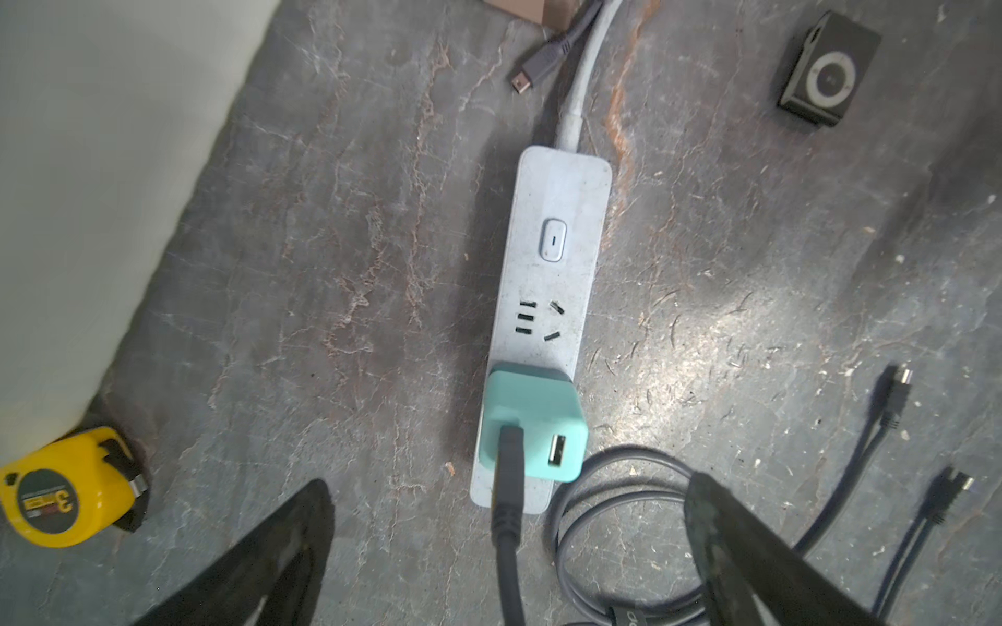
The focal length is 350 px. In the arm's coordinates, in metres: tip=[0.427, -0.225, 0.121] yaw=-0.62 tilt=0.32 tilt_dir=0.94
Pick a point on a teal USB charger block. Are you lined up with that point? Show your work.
Teal USB charger block: at (530, 398)
Going straight down, the gripper lands at: (506, 462)
Offset right in the image: about 0.010 m
Offset up in the image: about 0.007 m
Image right, in the arm's axes = (cos(yaw), sin(yaw)) = (cos(-0.62), sin(-0.62)) = (0.814, -0.581)
Image up, in the arm's axes = (-sin(yaw), cos(yaw)) = (0.581, 0.814)
Move = offset right * image right + offset up * image up = 0.010 * (0.814, -0.581) + 0.007 * (0.581, 0.814) = (0.012, 0.000) m
Goal = tip + move = (0.427, -0.225) + (0.012, 0.000) = (0.439, -0.225) m
Distance to move = sqrt(0.012^2 + 0.000^2) = 0.012 m
Lined up (within 0.02 m)? 0.012 < 0.02, so yes
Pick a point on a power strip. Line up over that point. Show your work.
Power strip: at (565, 181)
Going straight down, the gripper lands at: (506, 462)
Offset right in the image: about 0.028 m
Offset up in the image: about 0.092 m
Image right, in the arm's axes = (cos(yaw), sin(yaw)) = (cos(-0.62), sin(-0.62)) = (0.814, -0.581)
Image up, in the arm's axes = (-sin(yaw), cos(yaw)) = (0.581, 0.814)
Move = offset right * image right + offset up * image up = 0.028 * (0.814, -0.581) + 0.092 * (0.581, 0.814) = (0.076, 0.059) m
Goal = tip + move = (0.427, -0.225) + (0.076, 0.059) = (0.503, -0.166) m
Distance to move = sqrt(0.076^2 + 0.059^2) = 0.096 m
Already lined up (within 0.02 m)? 0.096 >= 0.02, so no
